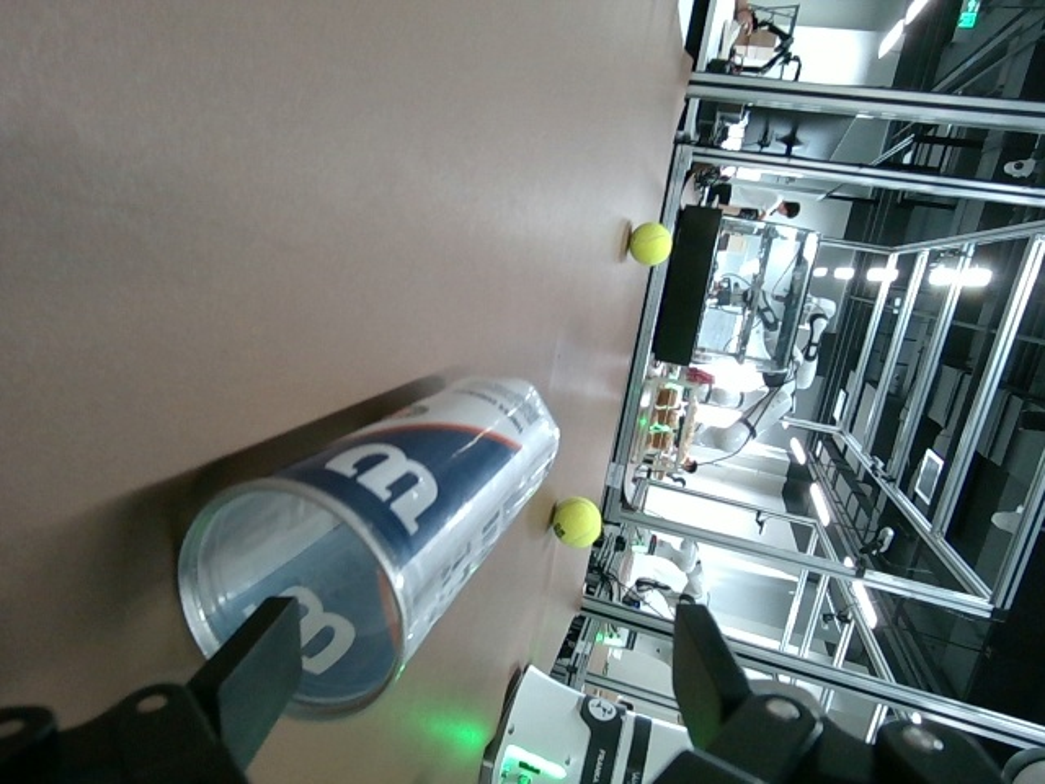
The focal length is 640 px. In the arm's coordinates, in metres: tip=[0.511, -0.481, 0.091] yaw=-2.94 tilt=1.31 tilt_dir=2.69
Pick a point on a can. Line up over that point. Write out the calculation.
Can: at (376, 530)
Where the gripper would land: (194, 548)
Offset right in the picture ≈ 0.023 m
Offset up in the picture ≈ 0.000 m
Picture right, in the arm's axes = (cos(yaw), sin(yaw)) = (cos(-2.94), sin(-2.94)) = (-0.980, -0.200)
Picture up, in the arm's axes = (-sin(yaw), cos(yaw)) = (0.200, -0.980)
Move = offset right · picture right + offset up · picture up = 0.023 · (-0.980, -0.200) + 0.000 · (0.200, -0.980) = (-0.023, -0.005) m
Goal = tip + move = (0.511, -0.481) + (-0.023, -0.005) = (0.488, -0.486) m
Length of the move = √((-0.023)² + (-0.005)²) = 0.024 m
Lined up before the move (within 0.02 m)? 0.024 ≥ 0.02, so no
